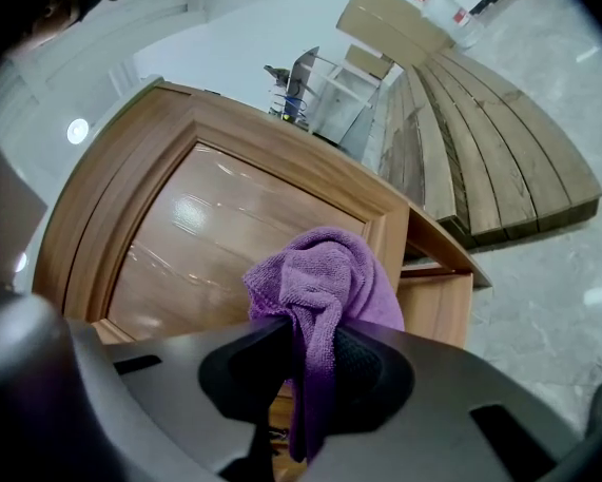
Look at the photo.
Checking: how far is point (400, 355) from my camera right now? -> ~1.9 inches
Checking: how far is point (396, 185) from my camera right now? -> ~20.0 inches
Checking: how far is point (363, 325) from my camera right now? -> ~3.0 inches
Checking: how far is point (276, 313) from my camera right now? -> ~3.7 inches
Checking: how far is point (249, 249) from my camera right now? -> ~4.6 inches
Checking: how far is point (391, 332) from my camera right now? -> ~2.5 inches
